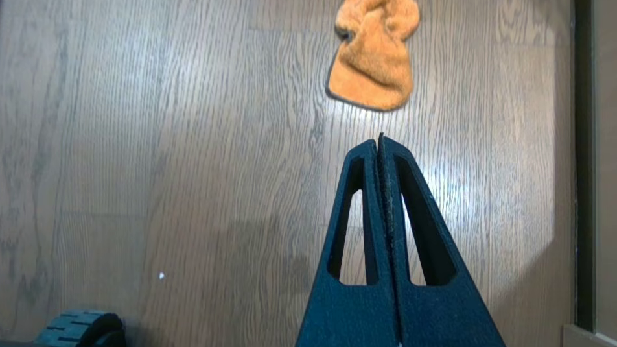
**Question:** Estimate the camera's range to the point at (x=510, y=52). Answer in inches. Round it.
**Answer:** Approximately 25 in.

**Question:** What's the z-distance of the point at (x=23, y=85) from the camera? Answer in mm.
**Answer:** Somewhere near 671 mm.

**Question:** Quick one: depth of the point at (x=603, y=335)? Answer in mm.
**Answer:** Close to 496 mm.

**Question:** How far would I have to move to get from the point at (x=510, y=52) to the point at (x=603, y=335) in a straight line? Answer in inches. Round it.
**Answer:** Close to 17 in.

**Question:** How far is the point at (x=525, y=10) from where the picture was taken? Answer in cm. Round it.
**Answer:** The camera is 63 cm from the point at (x=525, y=10).

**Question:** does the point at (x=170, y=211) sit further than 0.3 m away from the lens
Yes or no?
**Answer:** Yes.

